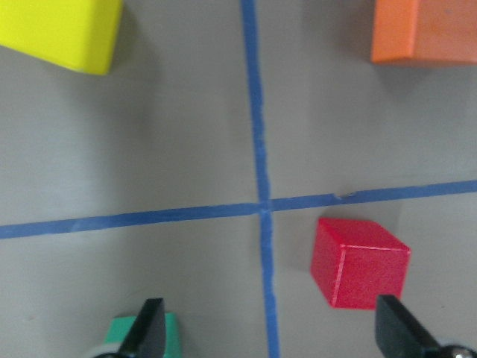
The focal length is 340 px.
How far am I from the red block, measured at the fingertips? Around 12 cm
